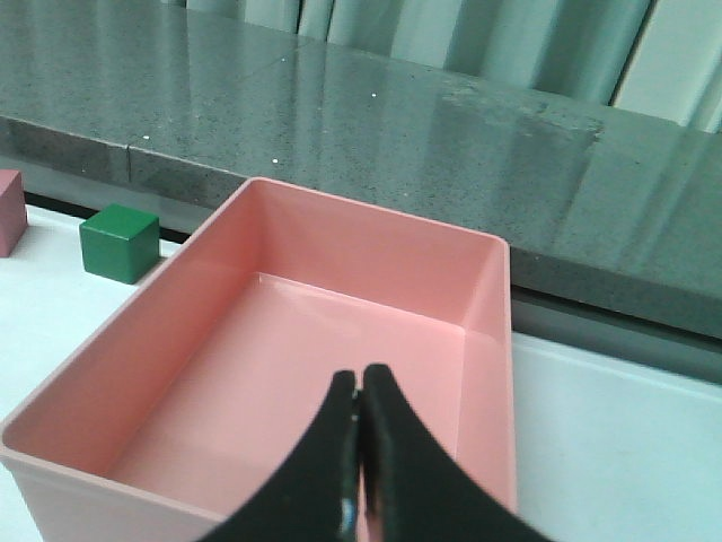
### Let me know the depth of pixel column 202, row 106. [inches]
I'd estimate 25.6 in.

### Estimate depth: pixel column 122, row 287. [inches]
Looks like 20.1 in.

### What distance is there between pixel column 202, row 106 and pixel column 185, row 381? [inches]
My estimate is 14.0 in.

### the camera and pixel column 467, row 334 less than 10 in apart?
no

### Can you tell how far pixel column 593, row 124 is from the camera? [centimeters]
I'd estimate 90.9 cm.

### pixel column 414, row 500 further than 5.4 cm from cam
yes

